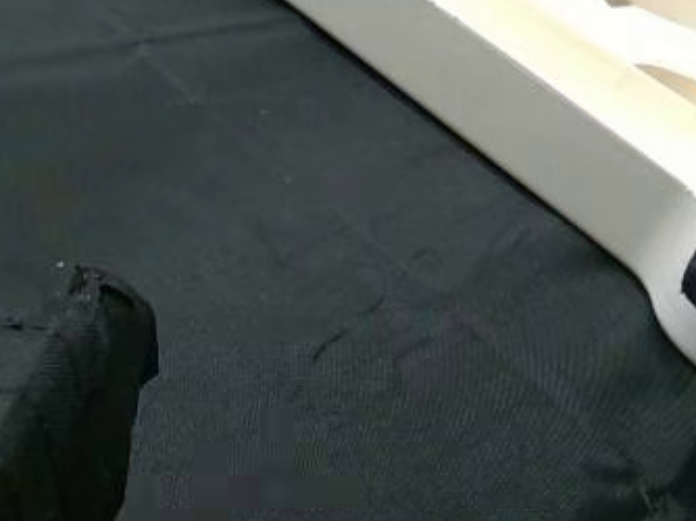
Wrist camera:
Compare the depth of pixel (167, 159) and pixel (76, 244); which is closer to the camera?

That would be pixel (76, 244).

how far away is pixel (280, 490) from the camera in this shot
Measure in centimetres.

Somewhere near 17 centimetres.

How far away from the viewer does pixel (542, 84) sit in centimetres?

I'd estimate 27 centimetres.

